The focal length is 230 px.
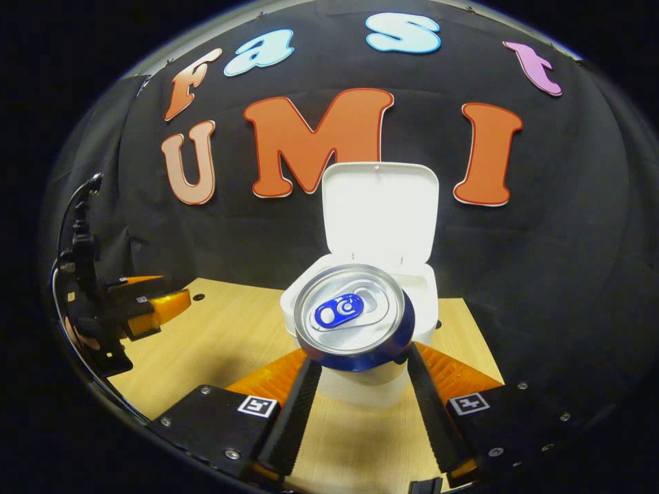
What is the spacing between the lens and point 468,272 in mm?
537

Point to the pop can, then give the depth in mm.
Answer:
(355, 318), 99 mm

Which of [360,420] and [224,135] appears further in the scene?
[224,135]

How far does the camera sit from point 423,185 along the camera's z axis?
289 millimetres

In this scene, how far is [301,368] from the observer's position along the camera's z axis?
0.11 meters

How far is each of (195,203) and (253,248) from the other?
0.26 meters

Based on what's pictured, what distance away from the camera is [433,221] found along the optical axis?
0.30 metres

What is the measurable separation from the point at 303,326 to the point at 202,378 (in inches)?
18.16

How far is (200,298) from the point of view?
662 mm

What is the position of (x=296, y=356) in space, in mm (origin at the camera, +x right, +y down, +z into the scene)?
(-23, 78, 124)

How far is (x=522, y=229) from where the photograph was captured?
0.42 metres

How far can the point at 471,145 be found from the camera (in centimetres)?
36.0

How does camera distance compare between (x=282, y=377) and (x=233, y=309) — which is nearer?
(x=282, y=377)

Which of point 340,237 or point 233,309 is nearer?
point 340,237

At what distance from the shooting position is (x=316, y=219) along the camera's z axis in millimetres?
548

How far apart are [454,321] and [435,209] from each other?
0.40 m

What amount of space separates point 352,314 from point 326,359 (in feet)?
0.10

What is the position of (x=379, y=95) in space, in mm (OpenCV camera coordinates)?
(87, -354, 346)
